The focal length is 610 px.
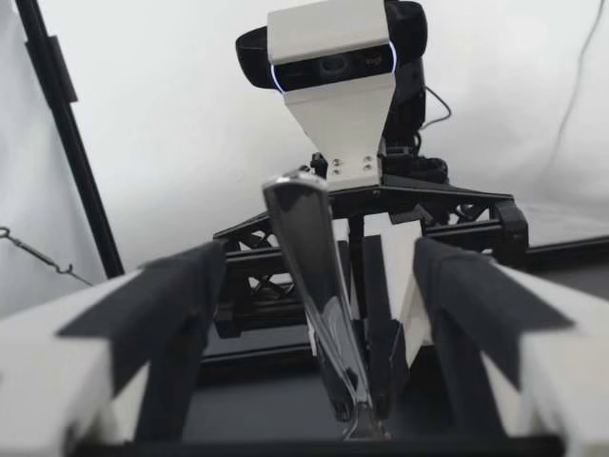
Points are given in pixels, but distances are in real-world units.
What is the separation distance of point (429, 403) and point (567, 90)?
491 millimetres

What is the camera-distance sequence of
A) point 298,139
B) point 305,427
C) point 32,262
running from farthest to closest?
point 298,139, point 32,262, point 305,427

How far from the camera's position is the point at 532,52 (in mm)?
810

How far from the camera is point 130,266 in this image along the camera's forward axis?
35.53 inches

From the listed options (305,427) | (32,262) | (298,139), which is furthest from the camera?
(298,139)

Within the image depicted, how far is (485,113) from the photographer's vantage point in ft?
2.779

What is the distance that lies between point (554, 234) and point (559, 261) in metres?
0.077

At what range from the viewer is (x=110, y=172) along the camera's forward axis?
84.4 cm

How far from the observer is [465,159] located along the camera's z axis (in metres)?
0.876

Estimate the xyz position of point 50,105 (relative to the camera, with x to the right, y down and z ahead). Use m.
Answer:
(-0.348, -0.153, 0.773)

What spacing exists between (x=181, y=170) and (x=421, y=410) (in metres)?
0.477

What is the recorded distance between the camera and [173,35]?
2.561 ft

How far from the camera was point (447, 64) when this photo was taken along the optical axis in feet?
2.679

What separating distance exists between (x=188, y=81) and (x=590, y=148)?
0.563 meters

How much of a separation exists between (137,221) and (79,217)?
8.4 cm

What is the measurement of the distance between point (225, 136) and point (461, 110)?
13.03 inches

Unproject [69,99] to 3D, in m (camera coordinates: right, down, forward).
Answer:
(-0.330, -0.164, 0.789)

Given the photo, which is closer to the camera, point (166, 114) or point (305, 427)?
point (305, 427)

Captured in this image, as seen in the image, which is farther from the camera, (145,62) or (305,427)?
(145,62)

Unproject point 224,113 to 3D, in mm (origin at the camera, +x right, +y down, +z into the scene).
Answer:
(-135, -152, 828)

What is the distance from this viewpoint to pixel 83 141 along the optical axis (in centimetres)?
82.2

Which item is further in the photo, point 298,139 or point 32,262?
point 298,139

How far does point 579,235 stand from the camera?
836mm
